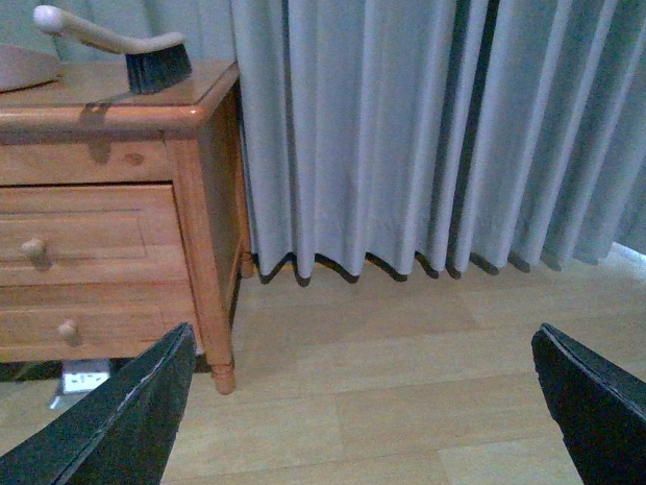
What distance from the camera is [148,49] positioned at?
50.5cm

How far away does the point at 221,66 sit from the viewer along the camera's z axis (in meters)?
0.712

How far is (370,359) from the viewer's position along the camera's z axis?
0.829 m

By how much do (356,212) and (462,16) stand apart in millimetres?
404

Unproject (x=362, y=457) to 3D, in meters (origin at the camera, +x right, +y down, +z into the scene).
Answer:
(0.061, 0.337, 0.644)

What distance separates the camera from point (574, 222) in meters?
0.874

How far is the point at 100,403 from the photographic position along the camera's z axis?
7.3 cm

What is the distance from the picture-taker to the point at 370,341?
34.39 inches

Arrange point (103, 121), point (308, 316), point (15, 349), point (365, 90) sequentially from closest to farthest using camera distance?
point (103, 121) < point (15, 349) < point (365, 90) < point (308, 316)

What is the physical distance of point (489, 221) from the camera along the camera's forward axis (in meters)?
0.911

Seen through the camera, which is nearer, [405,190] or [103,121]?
[103,121]

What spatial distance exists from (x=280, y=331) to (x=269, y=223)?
23.8 centimetres

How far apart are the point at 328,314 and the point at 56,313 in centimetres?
53.8

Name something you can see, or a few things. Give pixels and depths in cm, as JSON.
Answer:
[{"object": "curtain", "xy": [412, 127], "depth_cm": 80.8}]

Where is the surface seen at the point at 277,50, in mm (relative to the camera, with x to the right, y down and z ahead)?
(-81, -345, 746)

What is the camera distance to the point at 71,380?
666 millimetres

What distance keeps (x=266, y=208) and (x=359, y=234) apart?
8.12 inches
